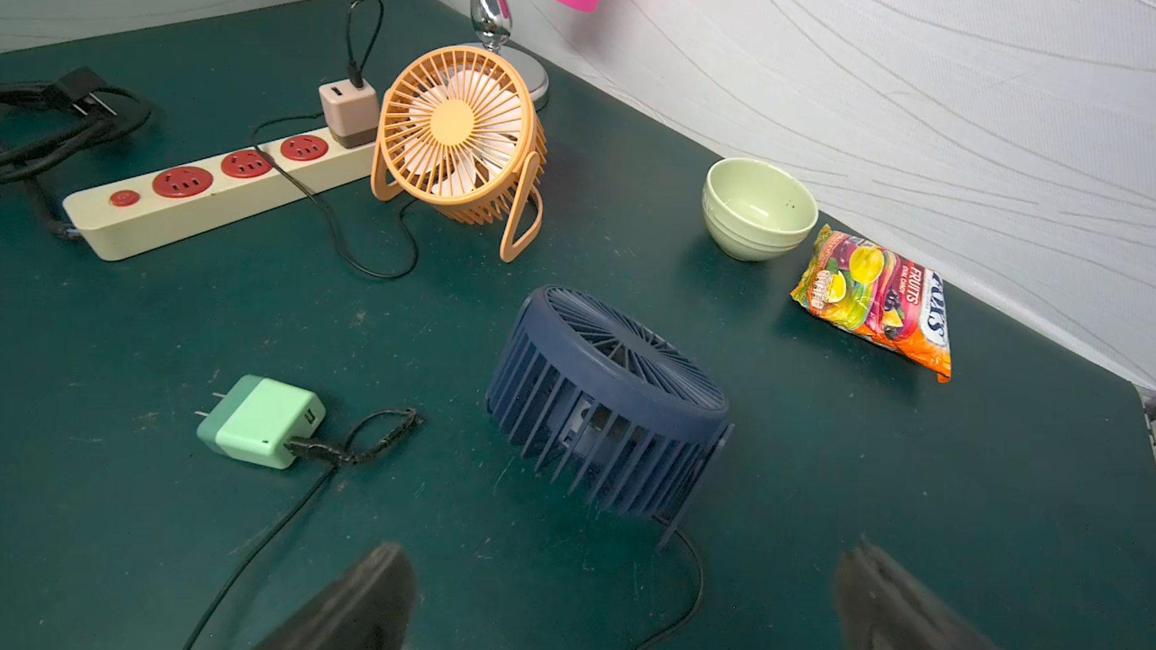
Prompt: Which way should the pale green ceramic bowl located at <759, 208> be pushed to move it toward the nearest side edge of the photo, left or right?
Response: right

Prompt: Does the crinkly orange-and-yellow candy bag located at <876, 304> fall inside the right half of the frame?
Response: yes

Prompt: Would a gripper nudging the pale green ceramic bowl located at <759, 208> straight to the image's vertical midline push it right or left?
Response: left

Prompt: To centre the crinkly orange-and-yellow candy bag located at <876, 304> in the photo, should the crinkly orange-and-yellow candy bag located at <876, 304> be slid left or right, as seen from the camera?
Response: left

